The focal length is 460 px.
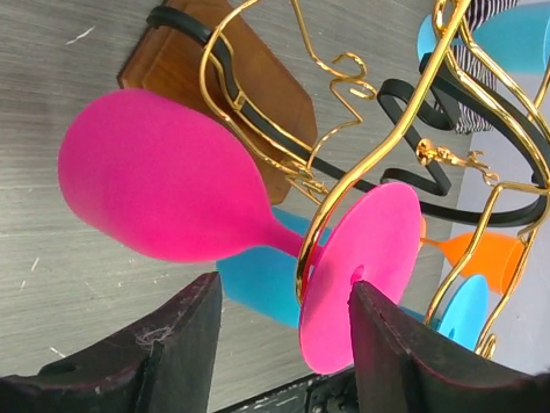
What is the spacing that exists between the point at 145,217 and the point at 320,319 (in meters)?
0.09

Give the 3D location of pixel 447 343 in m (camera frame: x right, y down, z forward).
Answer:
(0.034, 0.027, 0.088)

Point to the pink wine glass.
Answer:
(168, 182)

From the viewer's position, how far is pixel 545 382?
3.9cm

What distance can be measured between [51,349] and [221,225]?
0.27m

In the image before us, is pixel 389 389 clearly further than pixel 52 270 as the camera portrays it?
No

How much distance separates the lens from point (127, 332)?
9.4 cm

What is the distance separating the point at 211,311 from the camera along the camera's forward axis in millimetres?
129

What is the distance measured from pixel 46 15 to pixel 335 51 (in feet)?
0.99

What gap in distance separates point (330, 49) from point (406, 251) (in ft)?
1.25

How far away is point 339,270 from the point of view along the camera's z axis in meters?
0.15

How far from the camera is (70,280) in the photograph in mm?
373

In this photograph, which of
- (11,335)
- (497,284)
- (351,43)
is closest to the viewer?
(11,335)

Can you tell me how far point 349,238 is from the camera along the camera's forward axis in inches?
5.92

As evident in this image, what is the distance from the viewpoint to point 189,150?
20.6cm

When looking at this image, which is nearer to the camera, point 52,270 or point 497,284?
point 52,270

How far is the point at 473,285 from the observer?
249 mm

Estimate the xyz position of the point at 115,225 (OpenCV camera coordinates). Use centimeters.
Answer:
(-7.6, 0.9, 22.0)

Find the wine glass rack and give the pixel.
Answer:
(176, 50)
